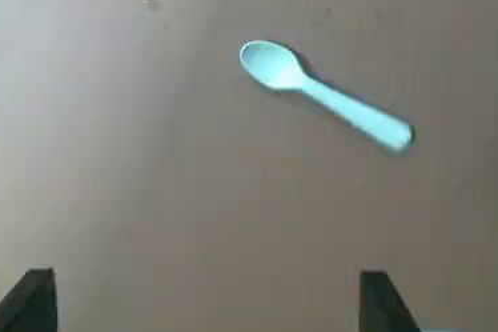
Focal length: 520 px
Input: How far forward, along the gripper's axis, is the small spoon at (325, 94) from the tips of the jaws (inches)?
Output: That'd be 10.1in.
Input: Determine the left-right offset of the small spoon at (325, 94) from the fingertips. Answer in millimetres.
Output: Roughly 75mm to the right.
